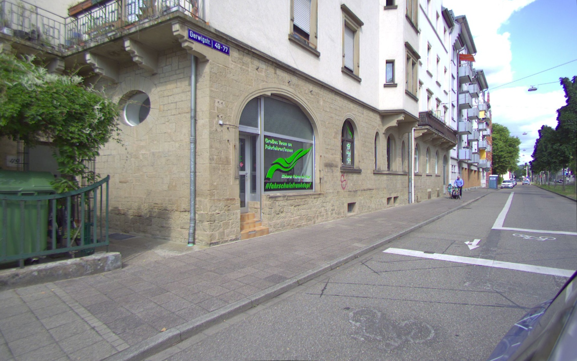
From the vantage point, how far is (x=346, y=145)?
1272cm

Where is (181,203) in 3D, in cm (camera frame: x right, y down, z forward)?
(-234, 57, 678)

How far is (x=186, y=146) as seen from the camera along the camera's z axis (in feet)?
22.2

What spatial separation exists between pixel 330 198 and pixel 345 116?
10.4 ft

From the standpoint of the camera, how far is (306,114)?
9.60 m

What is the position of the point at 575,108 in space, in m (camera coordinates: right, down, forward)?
(25.25, -5.74, 25.89)

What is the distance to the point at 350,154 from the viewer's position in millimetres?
12494

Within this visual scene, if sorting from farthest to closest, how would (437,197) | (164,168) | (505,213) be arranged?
(437,197), (505,213), (164,168)

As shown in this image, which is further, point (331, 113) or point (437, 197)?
point (437, 197)

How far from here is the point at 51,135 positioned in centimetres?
439

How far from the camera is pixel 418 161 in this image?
20.2 m

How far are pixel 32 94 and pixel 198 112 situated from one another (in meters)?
3.00

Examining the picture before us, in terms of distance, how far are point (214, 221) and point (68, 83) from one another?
3.47 meters

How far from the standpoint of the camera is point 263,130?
802 cm

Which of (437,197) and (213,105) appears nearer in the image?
(213,105)

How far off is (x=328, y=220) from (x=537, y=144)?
224 feet

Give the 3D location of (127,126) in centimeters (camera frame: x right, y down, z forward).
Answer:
(-408, -126, 776)

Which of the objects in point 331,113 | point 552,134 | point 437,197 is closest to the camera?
point 331,113

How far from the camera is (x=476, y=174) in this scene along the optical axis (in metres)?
43.2

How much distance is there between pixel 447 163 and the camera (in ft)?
91.0

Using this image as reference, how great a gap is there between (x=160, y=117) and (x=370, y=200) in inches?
368

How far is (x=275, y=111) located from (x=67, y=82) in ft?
16.4

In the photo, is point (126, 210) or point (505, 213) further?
point (505, 213)
